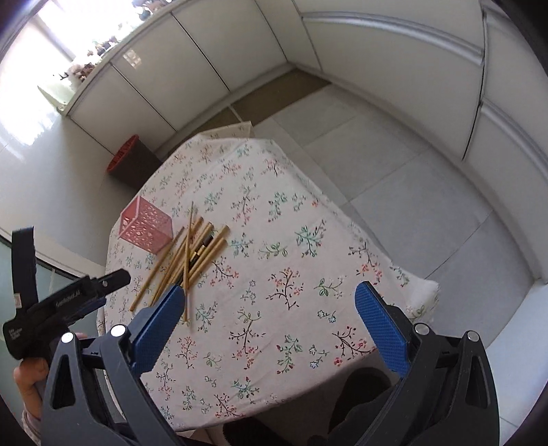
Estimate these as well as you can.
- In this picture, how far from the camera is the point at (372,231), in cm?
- 51.8 cm.
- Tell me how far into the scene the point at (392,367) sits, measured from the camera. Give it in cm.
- 6.3 cm.
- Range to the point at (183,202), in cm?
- 45.1 cm.
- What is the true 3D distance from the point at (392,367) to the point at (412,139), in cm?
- 75.1 cm.
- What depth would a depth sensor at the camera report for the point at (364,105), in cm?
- 73.0 cm.
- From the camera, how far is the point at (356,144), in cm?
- 65.7 cm.
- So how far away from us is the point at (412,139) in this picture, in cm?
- 57.3 cm.
